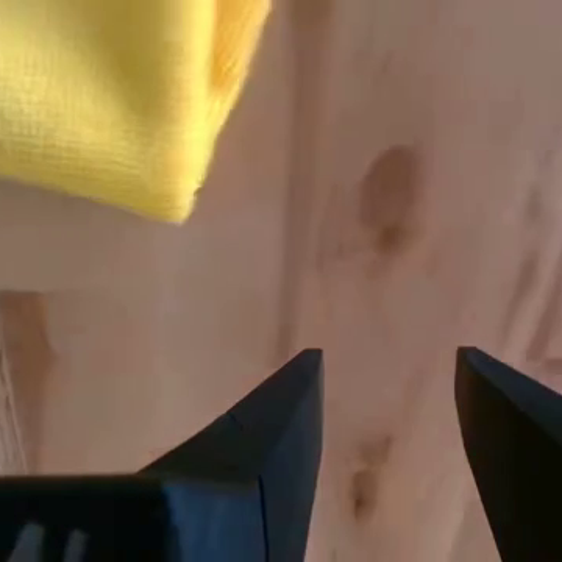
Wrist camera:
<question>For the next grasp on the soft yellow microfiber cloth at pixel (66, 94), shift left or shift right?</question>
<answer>left</answer>
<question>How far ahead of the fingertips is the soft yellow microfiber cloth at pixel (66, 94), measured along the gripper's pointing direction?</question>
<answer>about 3.1 cm</answer>
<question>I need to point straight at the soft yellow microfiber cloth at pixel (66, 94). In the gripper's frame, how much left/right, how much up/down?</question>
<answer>7.6 cm to the left, 5.6 cm up</answer>
